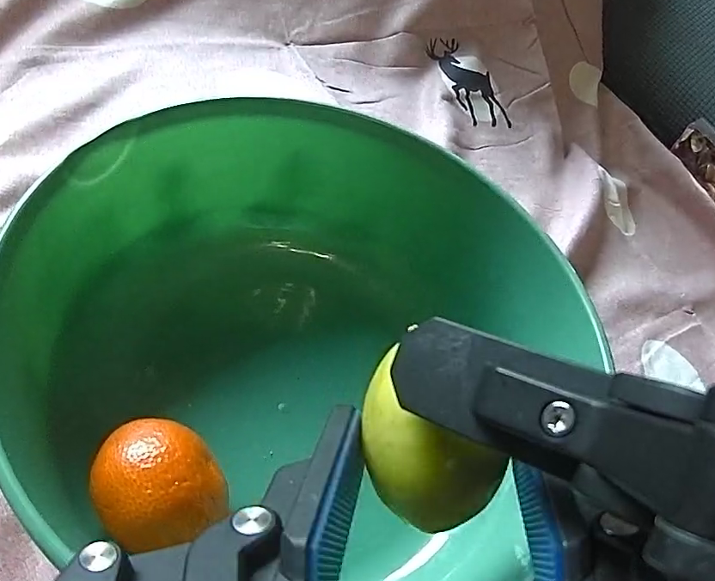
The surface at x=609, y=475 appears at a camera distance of 0.062 meters.
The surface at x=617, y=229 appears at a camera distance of 0.402 meters.
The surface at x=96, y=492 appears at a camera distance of 0.135 meters.
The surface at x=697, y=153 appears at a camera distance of 0.455 meters.
